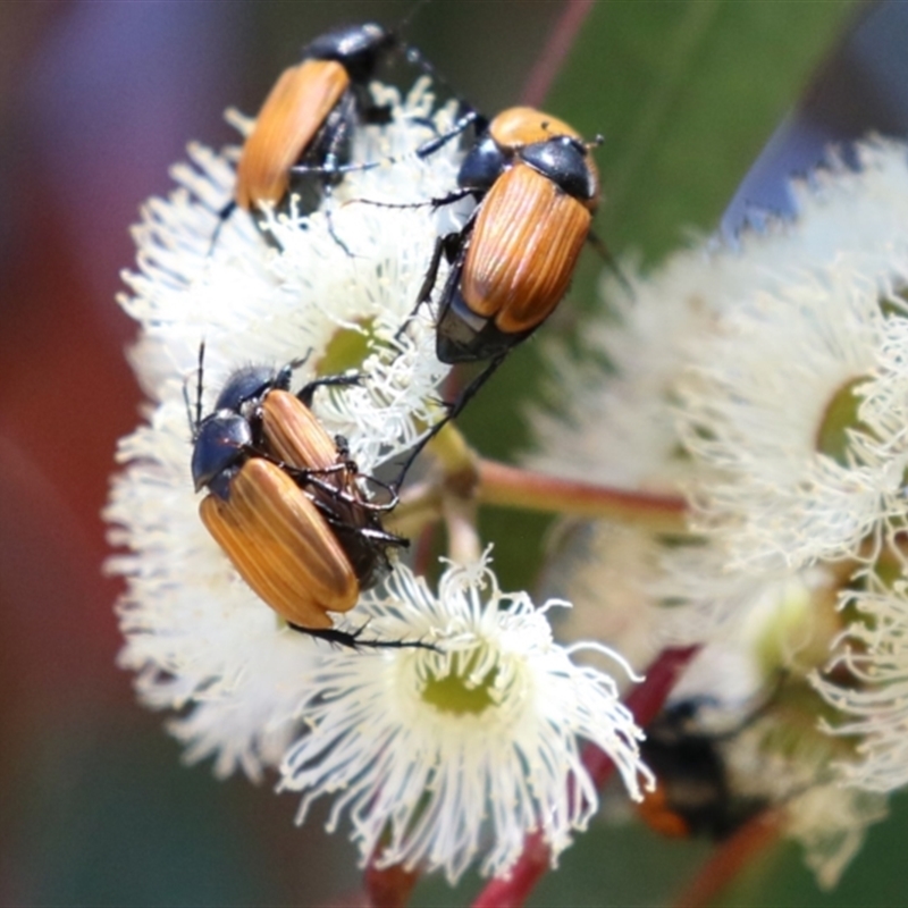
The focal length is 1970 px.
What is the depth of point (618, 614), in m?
0.091
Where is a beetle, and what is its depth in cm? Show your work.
Position in the image: (511, 240)
Endpoints: (402, 474), (552, 117)
Apparent size = √((552 − 402)² + (474 − 117)²) = 387 px
Actual size ≈ 1.4 cm
Depth = focal length × actual size ÷ apparent size = 1970 × 1.4 ÷ 387 = 7.1 cm
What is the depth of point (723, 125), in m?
0.094
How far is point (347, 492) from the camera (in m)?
0.072
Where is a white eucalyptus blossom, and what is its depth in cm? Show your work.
Position in the image: (225, 645)
Endpoints: (236, 117), (452, 877)
Apparent size = √((452 − 236)² + (877 − 117)²) = 790 px
Actual size ≈ 3.1 cm
Depth = focal length × actual size ÷ apparent size = 1970 × 3.1 ÷ 790 = 7.7 cm
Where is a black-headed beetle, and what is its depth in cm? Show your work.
Position in the image: (287, 501)
Endpoints: (203, 349), (358, 646)
Apparent size = √((358 − 203)² + (646 − 349)²) = 335 px
Actual size ≈ 1.2 cm
Depth = focal length × actual size ÷ apparent size = 1970 × 1.2 ÷ 335 = 7.1 cm
